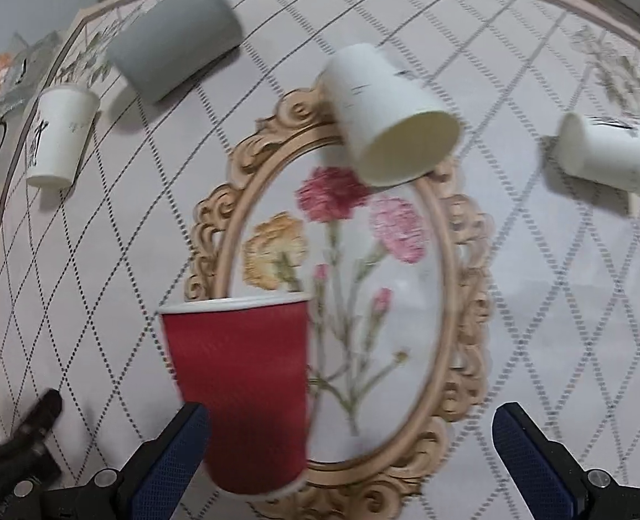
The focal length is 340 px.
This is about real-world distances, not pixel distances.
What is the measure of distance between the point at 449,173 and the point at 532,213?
72mm

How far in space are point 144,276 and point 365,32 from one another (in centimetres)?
28.8

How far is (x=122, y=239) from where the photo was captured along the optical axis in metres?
0.252

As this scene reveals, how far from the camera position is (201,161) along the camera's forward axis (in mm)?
257

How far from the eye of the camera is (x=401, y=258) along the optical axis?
0.744 feet

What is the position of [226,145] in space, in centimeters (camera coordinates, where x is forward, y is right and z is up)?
(25.7, -7.5, 9.3)

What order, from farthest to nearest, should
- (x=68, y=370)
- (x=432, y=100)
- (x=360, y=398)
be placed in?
1. (x=68, y=370)
2. (x=360, y=398)
3. (x=432, y=100)

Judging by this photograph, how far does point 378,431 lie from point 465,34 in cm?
36.5

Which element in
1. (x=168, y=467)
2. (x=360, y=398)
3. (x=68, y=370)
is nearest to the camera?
(x=168, y=467)

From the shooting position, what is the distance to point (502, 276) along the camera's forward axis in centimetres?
21.7

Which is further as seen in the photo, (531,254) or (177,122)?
(177,122)

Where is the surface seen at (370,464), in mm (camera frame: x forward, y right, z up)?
(201, 33, -139)

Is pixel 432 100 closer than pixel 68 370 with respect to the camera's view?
Yes

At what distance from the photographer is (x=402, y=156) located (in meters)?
0.205

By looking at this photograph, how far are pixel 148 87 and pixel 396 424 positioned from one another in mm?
325

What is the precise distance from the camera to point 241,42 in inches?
11.08

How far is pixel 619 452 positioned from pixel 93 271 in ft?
1.620

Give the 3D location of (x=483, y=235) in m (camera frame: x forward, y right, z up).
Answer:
(0.224, 0.116, 0.020)

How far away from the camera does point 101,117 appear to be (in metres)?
0.285

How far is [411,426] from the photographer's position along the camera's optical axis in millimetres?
203

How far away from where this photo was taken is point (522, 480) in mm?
73

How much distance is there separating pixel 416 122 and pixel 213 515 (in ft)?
1.010

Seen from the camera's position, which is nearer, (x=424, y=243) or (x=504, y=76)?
(x=424, y=243)
